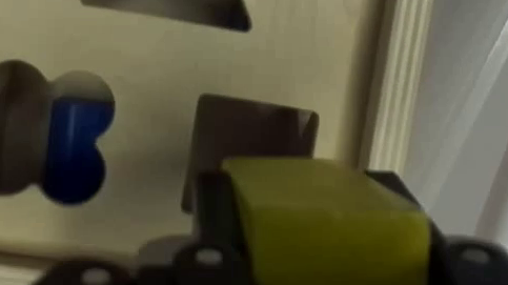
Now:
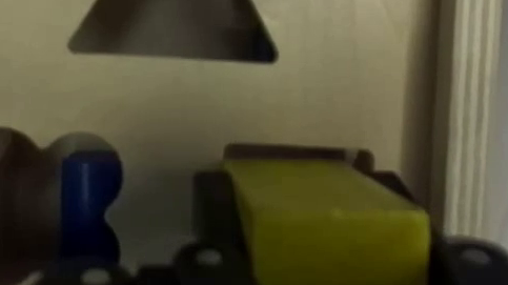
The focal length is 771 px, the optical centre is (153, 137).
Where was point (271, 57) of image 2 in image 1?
[246, 26]
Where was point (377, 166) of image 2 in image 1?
[320, 125]
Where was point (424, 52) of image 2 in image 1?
[368, 36]
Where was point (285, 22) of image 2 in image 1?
out of view
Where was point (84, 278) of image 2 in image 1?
on the gripper
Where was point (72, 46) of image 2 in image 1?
out of view
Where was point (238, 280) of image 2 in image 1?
on the gripper
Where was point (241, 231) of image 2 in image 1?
on the gripper
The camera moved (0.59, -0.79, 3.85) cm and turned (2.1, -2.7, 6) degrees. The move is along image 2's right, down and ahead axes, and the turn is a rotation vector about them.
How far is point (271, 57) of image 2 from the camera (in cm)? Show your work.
Same point in image 1: (246, 26)
Lens distortion: small
With the camera's turn undone = (246, 26) rotated by (-2.1, 2.7, -6) degrees = (272, 43)
Shift in y = 43 - 57 = -14 px
Pixels from centre = 43 - 137 = -94 px
Depth = (focal length × move down - pixels from centre × move ahead) / shift = (771 × (-0.79) - (-94) × 3.85) / (-14) = (-609.09 - (-361.9)) / (-14) = -247.19 / (-14) = 17.7 cm
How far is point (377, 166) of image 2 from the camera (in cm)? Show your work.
Same point in image 1: (320, 125)
Lens distortion: small
With the camera's turn undone = (320, 125) rotated by (-2.1, 2.7, -6) degrees = (358, 134)
Shift in y = 134 - 166 = -32 px
Pixels from centre = 134 - 137 = -3 px
Depth = (focal length × move down - pixels from centre × move ahead) / shift = (771 × (-0.79) - (-3) × 3.85) / (-32) = (-609.09 - (-11.55)) / (-32) = -597.54 / (-32) = 18.7 cm
